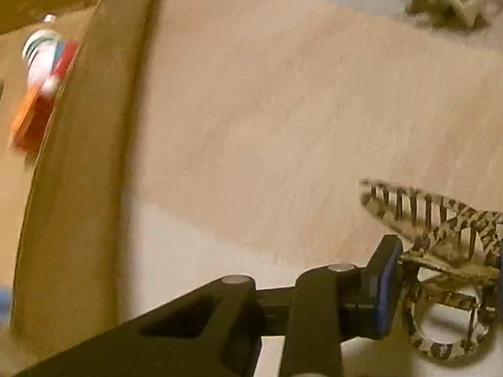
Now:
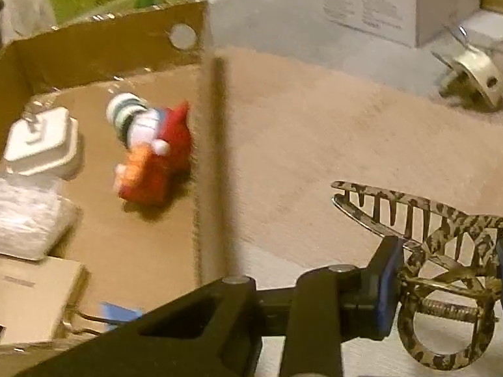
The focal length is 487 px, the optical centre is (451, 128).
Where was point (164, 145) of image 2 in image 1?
[55, 84]
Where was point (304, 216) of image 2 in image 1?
[216, 166]
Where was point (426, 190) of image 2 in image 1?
[375, 130]
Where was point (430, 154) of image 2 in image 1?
[385, 83]
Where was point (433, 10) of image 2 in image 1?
out of view
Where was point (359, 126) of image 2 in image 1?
[301, 52]
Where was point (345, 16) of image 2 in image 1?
out of view
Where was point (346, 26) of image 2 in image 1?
out of view
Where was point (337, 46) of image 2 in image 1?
out of view
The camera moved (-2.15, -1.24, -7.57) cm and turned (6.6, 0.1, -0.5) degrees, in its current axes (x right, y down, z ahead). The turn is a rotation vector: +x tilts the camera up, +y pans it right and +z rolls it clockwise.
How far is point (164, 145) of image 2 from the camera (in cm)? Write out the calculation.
Match in image 1: (55, 84)
Lens distortion: too large to triangulate
Estimated depth ≈ 25.4 cm
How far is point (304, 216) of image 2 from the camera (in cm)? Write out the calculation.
Match in image 1: (216, 166)
Lens distortion: too large to triangulate
Estimated depth ≈ 27.9 cm
